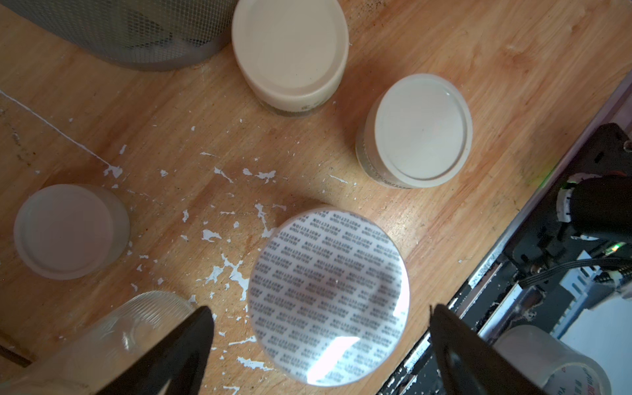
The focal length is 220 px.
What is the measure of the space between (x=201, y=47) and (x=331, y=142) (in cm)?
14.9

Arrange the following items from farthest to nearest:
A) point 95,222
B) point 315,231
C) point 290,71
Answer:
1. point 95,222
2. point 290,71
3. point 315,231

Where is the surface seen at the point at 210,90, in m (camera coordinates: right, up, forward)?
(-0.110, 0.096, 0.224)

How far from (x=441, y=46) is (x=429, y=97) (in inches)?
5.33

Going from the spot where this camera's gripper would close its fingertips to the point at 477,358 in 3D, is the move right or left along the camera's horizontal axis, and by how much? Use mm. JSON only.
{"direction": "right", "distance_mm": 48}

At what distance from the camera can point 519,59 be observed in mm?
258

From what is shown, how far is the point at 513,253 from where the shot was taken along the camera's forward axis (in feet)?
0.829

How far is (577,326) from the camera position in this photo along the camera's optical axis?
268 mm

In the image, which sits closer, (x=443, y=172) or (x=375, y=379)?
(x=443, y=172)

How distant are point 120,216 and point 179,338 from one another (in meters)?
0.194

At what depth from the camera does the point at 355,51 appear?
0.239m

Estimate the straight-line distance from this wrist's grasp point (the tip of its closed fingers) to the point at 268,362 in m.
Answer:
0.186

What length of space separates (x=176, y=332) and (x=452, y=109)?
0.662 feet

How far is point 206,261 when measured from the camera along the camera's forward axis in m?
0.224

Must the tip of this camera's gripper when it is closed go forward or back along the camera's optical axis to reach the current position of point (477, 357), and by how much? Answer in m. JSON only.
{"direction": "back", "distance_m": 0.028}

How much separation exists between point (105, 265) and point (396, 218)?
11.40 inches

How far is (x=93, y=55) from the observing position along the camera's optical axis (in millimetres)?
209

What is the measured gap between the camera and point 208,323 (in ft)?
0.307

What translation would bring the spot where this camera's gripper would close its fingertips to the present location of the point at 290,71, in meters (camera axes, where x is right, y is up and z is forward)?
(-0.021, 0.128, 0.059)

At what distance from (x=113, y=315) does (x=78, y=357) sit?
57 mm

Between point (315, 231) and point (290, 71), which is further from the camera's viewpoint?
point (290, 71)

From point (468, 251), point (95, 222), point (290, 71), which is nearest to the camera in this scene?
point (290, 71)

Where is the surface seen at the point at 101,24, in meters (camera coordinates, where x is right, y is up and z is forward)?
(-0.161, 0.115, 0.163)

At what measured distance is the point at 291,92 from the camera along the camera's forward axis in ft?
0.510

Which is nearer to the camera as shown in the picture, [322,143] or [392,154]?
[392,154]

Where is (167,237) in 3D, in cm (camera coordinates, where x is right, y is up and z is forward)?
(-15.2, -4.4, 22.1)

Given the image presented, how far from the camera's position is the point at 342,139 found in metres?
0.237
